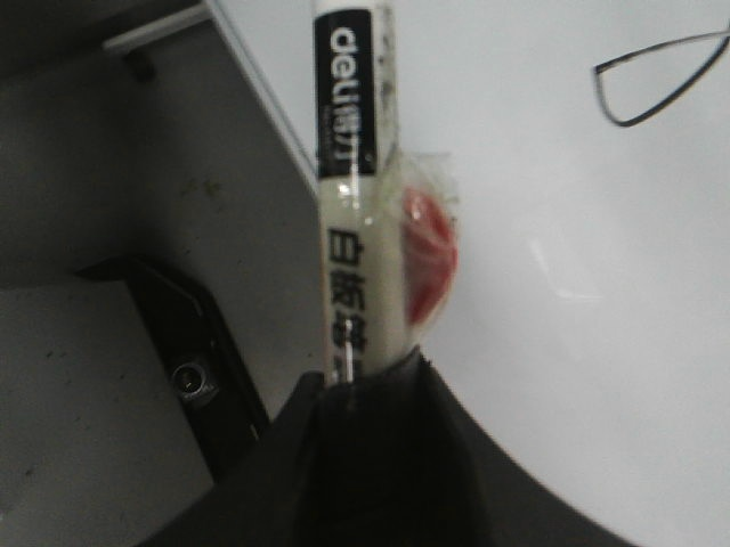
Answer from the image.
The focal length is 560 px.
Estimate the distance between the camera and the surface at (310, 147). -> 43.9 centimeters from the camera.
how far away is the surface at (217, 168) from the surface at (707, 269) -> Estimated: 98.7 centimeters.
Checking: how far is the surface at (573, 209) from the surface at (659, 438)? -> Around 12.6 centimeters.
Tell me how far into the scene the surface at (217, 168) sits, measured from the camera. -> Close to 112.3 centimeters.
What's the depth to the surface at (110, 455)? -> Maybe 65.1 centimeters.
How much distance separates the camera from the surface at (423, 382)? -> 10.4 centimeters, roughly.
